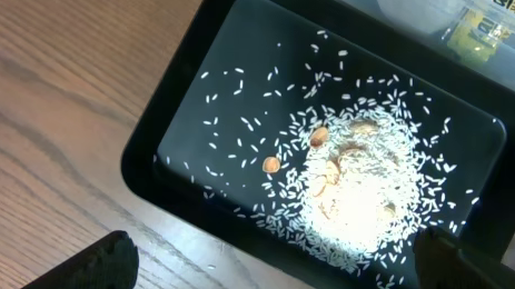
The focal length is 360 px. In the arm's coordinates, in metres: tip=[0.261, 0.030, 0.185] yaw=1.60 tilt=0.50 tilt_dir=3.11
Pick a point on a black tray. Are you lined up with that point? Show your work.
Black tray: at (263, 15)
Going straight down, the gripper lands at: (262, 174)
Error right in the image ≈ 0.000 m
Error up in the image ≈ 0.129 m
Image right, in the arm's axes = (cos(yaw), sin(yaw)) = (cos(1.60), sin(1.60)) = (-0.029, 1.000)
Image up, in the arm's axes = (-sin(yaw), cos(yaw)) = (-1.000, -0.029)
Move = error right × image right + error up × image up = 0.000 × (-0.029, 1.000) + 0.129 × (-1.000, -0.029) = (-0.129, -0.004) m
Goal = tip + move = (0.261, 0.030) + (-0.129, -0.004) = (0.132, 0.026) m
Length of the move = √((-0.129)² + (-0.004)²) = 0.129 m
Lined up (within 0.02 m)? 0.129 ≥ 0.02, so no
